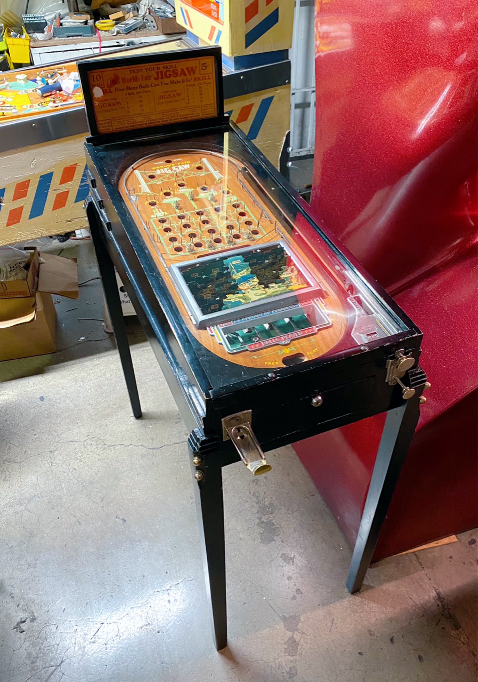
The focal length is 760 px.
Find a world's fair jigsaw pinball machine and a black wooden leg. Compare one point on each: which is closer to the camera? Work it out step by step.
World's fair jigsaw pinball machine: pixel (238, 289), depth ≈ 165.6 cm
Black wooden leg: pixel (113, 307), depth ≈ 242.3 cm
Depths: 165.6 < 242.3
Closer: world's fair jigsaw pinball machine
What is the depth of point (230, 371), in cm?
147.1
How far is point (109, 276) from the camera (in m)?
2.345
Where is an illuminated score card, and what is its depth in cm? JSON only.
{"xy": [153, 94], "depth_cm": 202.9}
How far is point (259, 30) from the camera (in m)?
2.593
